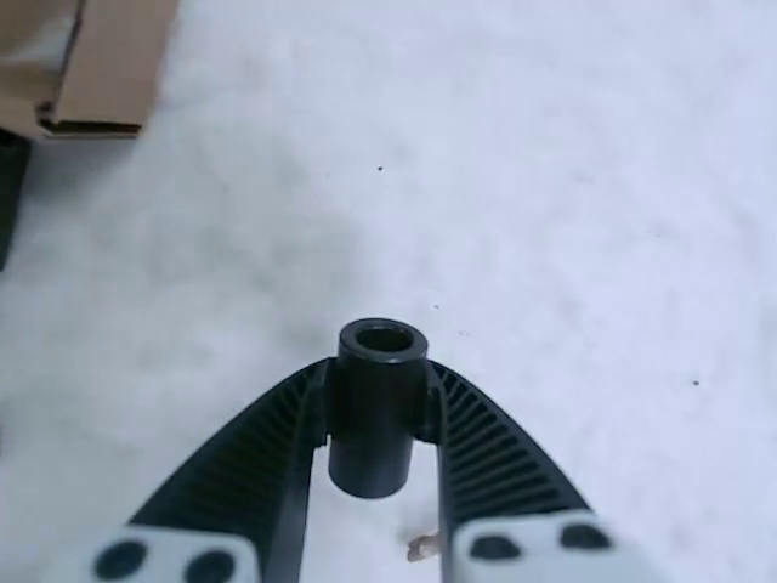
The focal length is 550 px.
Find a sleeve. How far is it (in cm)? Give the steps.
Location: (378, 425)
Edge pixels: (369, 498), (383, 318)
Size in the image = √((383 - 369)² + (498 - 318)²) = 181 px
True size ≈ 4.1 cm
Distance from the camera = focal length × true size / size in the image = 550 × 4.1 / 181 = 12.5 cm
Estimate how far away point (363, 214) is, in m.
0.14
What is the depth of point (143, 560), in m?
0.07
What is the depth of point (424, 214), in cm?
13.4
